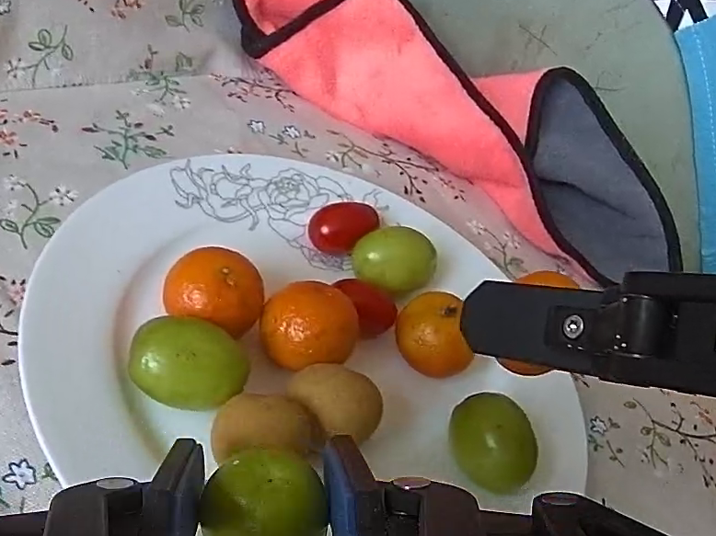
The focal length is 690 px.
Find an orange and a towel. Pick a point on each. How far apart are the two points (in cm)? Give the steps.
Orange: at (214, 286), depth ~ 22.0 cm
Towel: at (332, 28), depth ~ 37.5 cm
Offset in the image plane ~ 15.8 cm
Depth offset = 37.5 - 22.0 = 15.5 cm
Straight-line distance = sqrt(offset in the image plane**2 + depth offset**2) = sqrt(15.8**2 + 15.5**2) = 22.1 cm
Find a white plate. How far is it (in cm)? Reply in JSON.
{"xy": [97, 278], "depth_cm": 23.2}
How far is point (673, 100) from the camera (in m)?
0.318
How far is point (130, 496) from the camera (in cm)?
10.2
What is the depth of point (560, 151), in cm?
36.3
